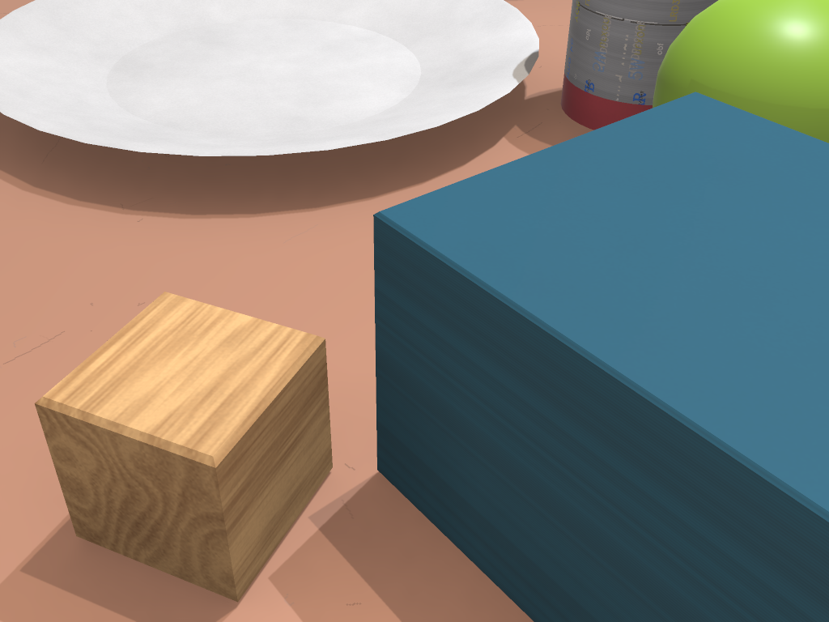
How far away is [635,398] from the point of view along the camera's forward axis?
5.38 inches

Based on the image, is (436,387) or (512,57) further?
(512,57)

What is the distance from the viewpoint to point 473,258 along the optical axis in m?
0.164

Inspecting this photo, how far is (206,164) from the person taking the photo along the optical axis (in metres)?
0.351

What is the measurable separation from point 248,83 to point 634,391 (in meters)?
0.313

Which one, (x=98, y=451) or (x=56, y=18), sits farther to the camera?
(x=56, y=18)

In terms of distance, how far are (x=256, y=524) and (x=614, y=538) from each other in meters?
0.075

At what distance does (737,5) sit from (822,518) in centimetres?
22.4

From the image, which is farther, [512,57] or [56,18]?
[56,18]

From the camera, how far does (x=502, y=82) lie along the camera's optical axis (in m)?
0.372

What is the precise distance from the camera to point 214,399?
0.584ft

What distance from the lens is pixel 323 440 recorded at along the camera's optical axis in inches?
8.27

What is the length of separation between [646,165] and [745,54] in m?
0.112

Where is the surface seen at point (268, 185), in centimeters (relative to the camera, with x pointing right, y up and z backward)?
(-5.5, 4.7, -33.8)

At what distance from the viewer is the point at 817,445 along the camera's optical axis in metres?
0.126

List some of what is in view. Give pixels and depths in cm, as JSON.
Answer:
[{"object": "plate", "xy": [257, 70], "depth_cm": 41.9}]

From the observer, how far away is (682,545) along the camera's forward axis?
141 millimetres

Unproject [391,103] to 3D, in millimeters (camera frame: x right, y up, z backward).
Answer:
(-10, 90, -391)
